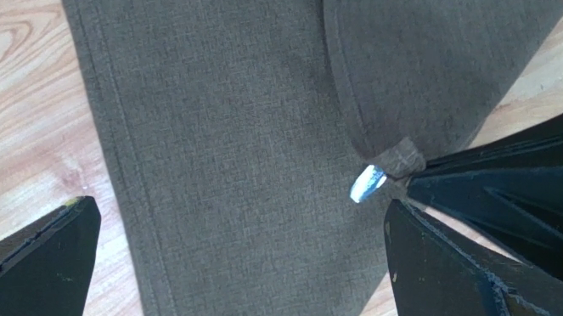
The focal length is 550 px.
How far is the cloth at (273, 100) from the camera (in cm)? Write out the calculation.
Real span ≈ 31.5 cm
Endpoints: (102, 147), (553, 25)
Span in pixels = √((553 − 102)² + (147 − 25)²) = 467 px
Depth = focal length × real span / span in pixels = 550 × 31.5 / 467 = 37.1 cm
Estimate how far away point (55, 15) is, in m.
0.33
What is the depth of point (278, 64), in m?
0.35
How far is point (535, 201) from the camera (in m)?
0.23
